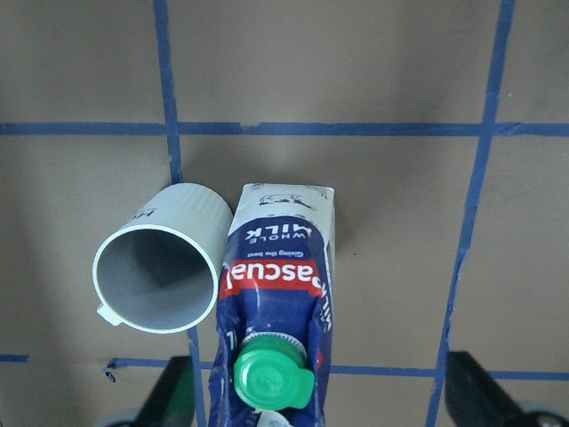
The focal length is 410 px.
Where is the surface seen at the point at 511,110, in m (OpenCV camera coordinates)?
(0.170, -0.078, 0.312)

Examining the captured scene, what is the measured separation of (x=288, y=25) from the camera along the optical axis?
297 millimetres

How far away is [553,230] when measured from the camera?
13.63 inches

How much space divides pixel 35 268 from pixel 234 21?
11.35 inches

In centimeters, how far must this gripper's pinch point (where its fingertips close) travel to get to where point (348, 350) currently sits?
26.0

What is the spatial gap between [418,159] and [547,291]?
175mm

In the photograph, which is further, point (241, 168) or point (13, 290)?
point (13, 290)

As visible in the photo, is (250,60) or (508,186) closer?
(250,60)

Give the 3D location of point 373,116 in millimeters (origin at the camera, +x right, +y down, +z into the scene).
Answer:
(67, -74, 318)

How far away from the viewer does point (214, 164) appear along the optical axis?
0.340 metres

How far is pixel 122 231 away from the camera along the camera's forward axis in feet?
0.856

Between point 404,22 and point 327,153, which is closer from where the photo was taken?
point 404,22

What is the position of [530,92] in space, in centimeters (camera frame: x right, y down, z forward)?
(18.1, -9.0, 30.6)

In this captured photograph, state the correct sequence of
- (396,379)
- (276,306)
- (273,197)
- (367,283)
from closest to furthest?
(276,306)
(273,197)
(367,283)
(396,379)

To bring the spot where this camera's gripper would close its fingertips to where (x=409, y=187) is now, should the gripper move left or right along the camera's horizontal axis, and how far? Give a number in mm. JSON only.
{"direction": "right", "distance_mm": 89}

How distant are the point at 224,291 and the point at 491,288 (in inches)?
11.05

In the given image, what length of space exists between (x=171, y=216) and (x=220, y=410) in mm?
134

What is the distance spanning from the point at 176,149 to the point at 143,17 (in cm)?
9.9

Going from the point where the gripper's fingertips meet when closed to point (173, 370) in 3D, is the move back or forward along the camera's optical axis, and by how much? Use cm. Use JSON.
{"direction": "back", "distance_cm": 2.7}

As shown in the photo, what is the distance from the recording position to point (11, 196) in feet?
1.180

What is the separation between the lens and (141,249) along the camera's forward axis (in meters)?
0.337

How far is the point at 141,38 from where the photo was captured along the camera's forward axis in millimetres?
306

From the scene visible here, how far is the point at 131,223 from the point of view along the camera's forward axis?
270 millimetres

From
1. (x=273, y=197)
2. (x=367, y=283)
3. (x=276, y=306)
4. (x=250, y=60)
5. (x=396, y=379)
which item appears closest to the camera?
(x=276, y=306)

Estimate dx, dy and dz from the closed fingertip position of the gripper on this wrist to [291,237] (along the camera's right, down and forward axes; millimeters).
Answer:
(-9, -46, 53)

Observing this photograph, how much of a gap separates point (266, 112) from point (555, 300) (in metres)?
0.306

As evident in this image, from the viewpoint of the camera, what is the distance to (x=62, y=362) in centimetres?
42.9
